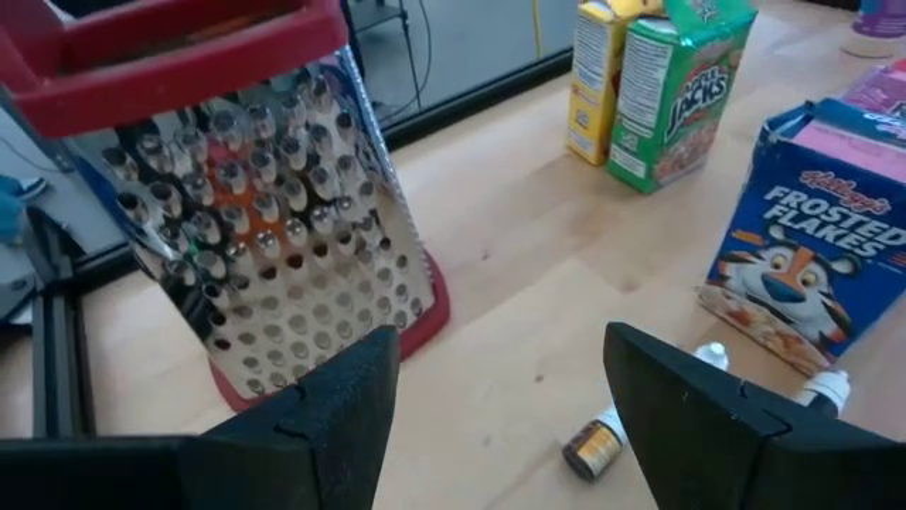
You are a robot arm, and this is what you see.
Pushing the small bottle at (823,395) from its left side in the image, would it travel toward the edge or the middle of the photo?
the edge
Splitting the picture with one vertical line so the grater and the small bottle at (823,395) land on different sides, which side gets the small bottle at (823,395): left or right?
right
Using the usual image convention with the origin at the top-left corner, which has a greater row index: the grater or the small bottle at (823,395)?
the small bottle
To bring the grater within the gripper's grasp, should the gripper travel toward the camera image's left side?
yes
